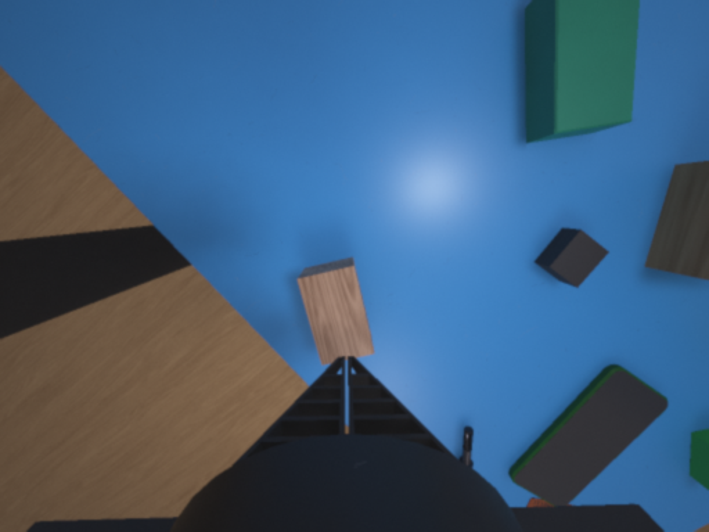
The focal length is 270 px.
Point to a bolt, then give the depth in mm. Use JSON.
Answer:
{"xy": [467, 446], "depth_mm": 246}

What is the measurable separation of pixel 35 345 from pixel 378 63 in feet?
4.408

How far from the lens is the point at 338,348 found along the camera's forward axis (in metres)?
0.196

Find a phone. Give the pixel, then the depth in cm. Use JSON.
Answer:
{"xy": [587, 435], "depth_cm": 24.7}

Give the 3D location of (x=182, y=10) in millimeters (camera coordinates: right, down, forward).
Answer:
(-111, -165, 178)

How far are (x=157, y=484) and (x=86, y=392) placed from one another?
0.434 metres

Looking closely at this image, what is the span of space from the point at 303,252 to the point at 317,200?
4.2 centimetres

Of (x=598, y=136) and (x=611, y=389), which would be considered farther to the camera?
(x=611, y=389)

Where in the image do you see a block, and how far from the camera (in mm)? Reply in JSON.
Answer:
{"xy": [335, 311], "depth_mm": 190}

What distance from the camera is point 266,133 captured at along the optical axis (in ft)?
0.639

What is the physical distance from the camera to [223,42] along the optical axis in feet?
0.597

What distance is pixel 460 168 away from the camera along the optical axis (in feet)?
0.664

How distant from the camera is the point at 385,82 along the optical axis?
0.620ft

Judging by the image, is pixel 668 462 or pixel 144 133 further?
pixel 668 462

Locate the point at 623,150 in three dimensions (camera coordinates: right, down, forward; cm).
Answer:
(19.8, -8.5, 20.2)

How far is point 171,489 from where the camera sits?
104.1 cm

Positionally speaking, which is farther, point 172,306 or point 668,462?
point 172,306

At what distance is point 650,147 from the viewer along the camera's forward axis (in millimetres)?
202

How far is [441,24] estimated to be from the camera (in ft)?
0.598

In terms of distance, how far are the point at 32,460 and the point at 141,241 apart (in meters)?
1.284
